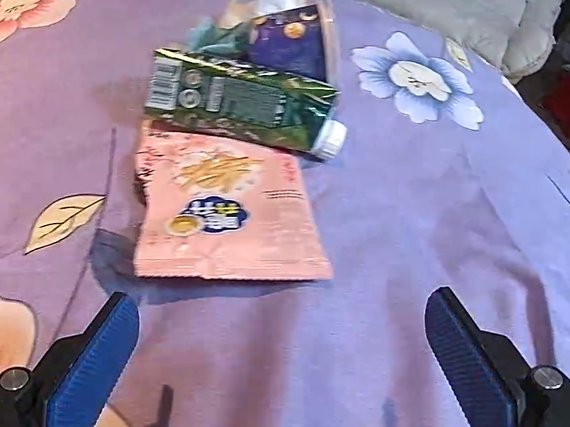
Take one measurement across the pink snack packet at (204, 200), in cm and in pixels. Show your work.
Actual size ≈ 8.7 cm
Edges: (146, 199), (308, 203)
Size in pixels = √((308 - 146)² + (203 - 199)²) = 162 px
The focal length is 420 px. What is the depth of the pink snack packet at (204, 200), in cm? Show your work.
Depth = focal length · actual size / size in pixels = 420 · 8.7 / 162 = 22.6 cm
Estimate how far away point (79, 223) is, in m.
0.207
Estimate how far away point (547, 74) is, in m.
1.976
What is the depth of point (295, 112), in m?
0.256
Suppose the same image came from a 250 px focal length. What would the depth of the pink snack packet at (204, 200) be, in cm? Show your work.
Depth = focal length · actual size / size in pixels = 250 · 8.7 / 162 = 13.4 cm
